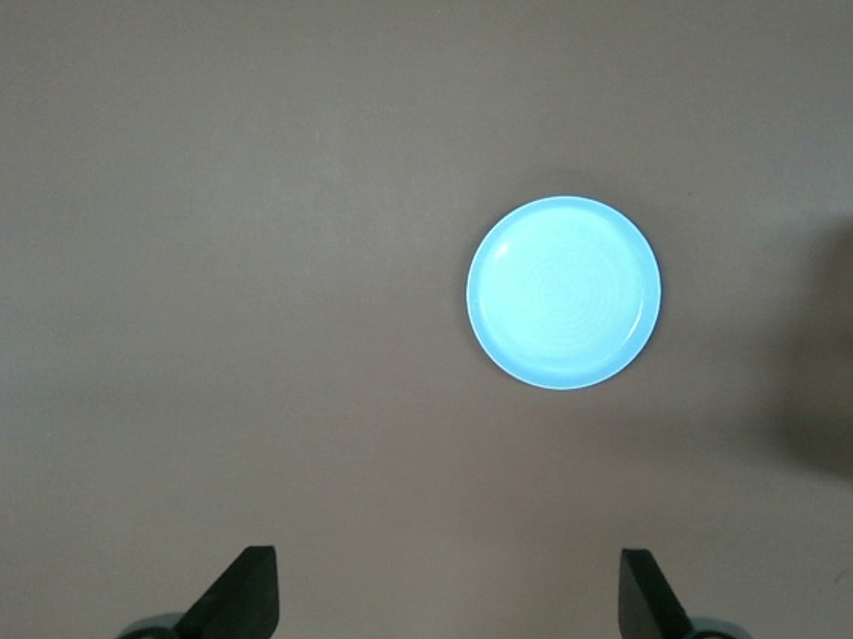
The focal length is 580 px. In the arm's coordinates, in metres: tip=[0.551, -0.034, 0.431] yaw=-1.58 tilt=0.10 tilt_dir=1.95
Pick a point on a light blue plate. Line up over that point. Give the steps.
Light blue plate: at (564, 273)
Where the gripper would land: (515, 369)
Offset right in the picture ≈ 0.050 m
Offset up in the picture ≈ 0.093 m
Picture right, in the arm's axes = (cos(yaw), sin(yaw)) = (cos(-1.58), sin(-1.58)) = (-0.009, -1.000)
Picture up, in the arm's axes = (-sin(yaw), cos(yaw)) = (1.000, -0.009)
Move = offset right * picture right + offset up * picture up = 0.050 * (-0.009, -1.000) + 0.093 * (1.000, -0.009) = (0.093, -0.051) m
Target = tip + move = (0.551, -0.034) + (0.093, -0.051) = (0.644, -0.085) m
Distance to move = sqrt(0.093^2 + (-0.051)^2) = 0.106 m
Lined up before moving (within 0.02 m)? 0.106 >= 0.02, so no
